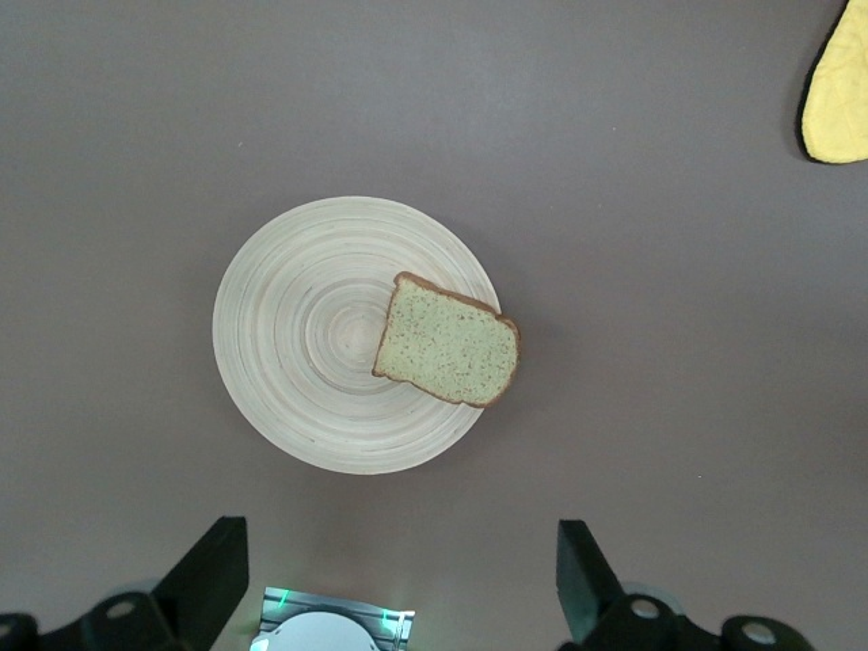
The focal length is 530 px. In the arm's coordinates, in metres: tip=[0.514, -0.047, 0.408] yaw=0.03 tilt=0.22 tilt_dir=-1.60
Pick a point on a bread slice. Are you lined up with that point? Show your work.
Bread slice: pixel (448, 345)
Spot straight below the gripper: (432, 277)
Offset right in the picture ≈ 0.015 m
Offset up in the picture ≈ -0.065 m
Picture right, in the arm's axes = (cos(yaw), sin(yaw)) = (cos(0.03), sin(0.03)) = (1.000, 0.030)
Picture up, in the arm's axes = (-sin(yaw), cos(yaw)) = (-0.030, 1.000)
Move = offset right × picture right + offset up × picture up = 0.015 × (1.000, 0.030) + (-0.065) × (-0.030, 1.000) = (0.017, -0.065) m
Target = tip + move = (0.514, -0.047) + (0.017, -0.065) = (0.531, -0.112) m
Length of the move = √(0.017² + (-0.065)²) = 0.067 m
Lined up (within 0.02 m)? 0.067 ≥ 0.02, so no
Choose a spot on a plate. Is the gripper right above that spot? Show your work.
Plate: pixel (305, 290)
Spot straight below the gripper: (432, 277)
Offset right in the picture ≈ -0.134 m
Offset up in the picture ≈ -0.015 m
Picture right, in the arm's axes = (cos(yaw), sin(yaw)) = (cos(0.03), sin(0.03)) = (1.000, 0.030)
Picture up, in the arm's axes = (-sin(yaw), cos(yaw)) = (-0.030, 1.000)
Move = offset right × picture right + offset up × picture up = -0.134 × (1.000, 0.030) + (-0.015) × (-0.030, 1.000) = (-0.134, -0.019) m
Target = tip + move = (0.514, -0.047) + (-0.134, -0.019) = (0.380, -0.066) m
Length of the move = √((-0.134)² + (-0.019)²) = 0.135 m
Lined up (within 0.02 m)? 0.135 ≥ 0.02, so no
